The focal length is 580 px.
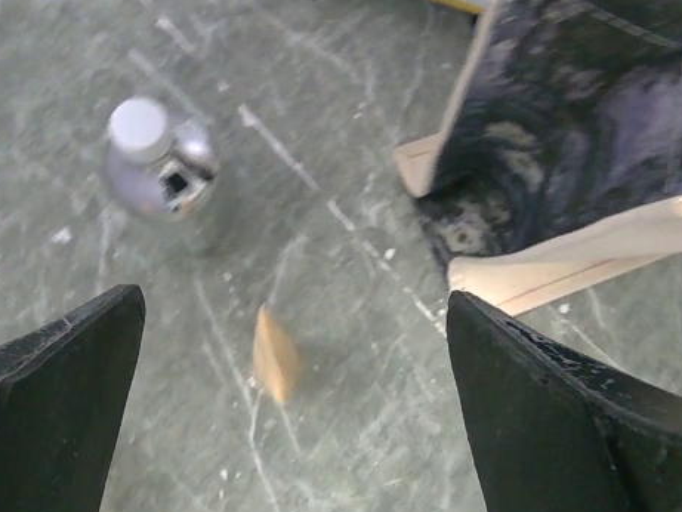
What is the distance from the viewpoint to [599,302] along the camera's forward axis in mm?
470

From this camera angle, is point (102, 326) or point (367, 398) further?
point (367, 398)

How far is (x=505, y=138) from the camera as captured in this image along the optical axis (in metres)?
0.366

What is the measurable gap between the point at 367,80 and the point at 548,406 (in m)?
0.443

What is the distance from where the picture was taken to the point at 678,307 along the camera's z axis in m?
0.474

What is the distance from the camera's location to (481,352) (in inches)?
4.88

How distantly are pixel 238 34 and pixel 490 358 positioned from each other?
0.453 meters

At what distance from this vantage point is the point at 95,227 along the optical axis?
44.9 centimetres

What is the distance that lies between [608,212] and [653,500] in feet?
0.702

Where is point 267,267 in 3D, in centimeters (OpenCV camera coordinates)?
(-5.9, 0.8, 45.4)

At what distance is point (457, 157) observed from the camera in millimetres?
403

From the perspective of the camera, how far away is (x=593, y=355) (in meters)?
0.460

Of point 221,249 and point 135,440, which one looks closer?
point 135,440

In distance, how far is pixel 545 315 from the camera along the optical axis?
1.520 ft

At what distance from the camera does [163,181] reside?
0.335m

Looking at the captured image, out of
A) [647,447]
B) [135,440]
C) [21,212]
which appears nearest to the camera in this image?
[647,447]

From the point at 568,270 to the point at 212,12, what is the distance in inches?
14.67

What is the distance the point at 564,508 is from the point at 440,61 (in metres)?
0.472

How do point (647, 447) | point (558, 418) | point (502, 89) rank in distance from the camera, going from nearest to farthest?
point (647, 447) → point (558, 418) → point (502, 89)

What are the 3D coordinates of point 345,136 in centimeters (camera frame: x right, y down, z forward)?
(0.3, -10.0, 48.4)

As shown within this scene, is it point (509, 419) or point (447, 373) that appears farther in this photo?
point (447, 373)

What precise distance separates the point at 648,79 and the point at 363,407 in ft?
0.948

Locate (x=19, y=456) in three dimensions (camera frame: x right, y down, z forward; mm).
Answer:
(-50, 31, 88)
